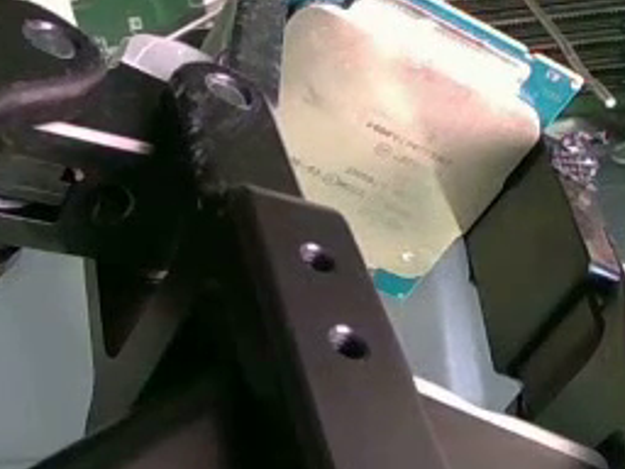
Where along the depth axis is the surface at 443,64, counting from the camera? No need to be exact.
About 14cm.
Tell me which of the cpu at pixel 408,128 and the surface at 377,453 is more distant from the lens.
The cpu at pixel 408,128 is more distant.
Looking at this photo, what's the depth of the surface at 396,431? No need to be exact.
Estimated at 7cm.
